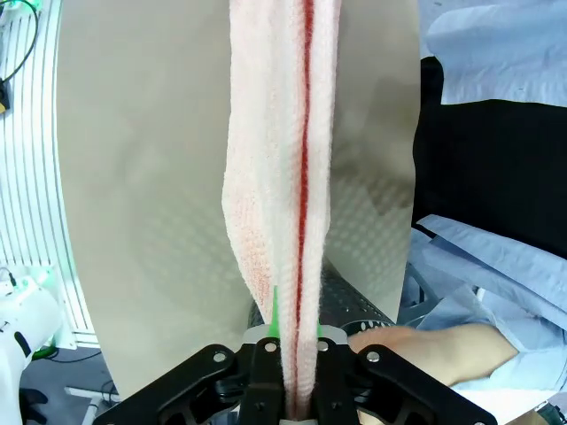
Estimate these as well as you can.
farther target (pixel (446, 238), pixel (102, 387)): Pixel (102, 387)
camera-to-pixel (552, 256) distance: 27.3 cm
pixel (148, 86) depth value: 41.2 cm
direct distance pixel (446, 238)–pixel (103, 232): 53.4 cm
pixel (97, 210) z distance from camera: 45.0 cm
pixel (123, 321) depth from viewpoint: 51.0 cm
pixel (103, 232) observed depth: 46.1 cm
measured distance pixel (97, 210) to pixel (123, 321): 21.0 cm
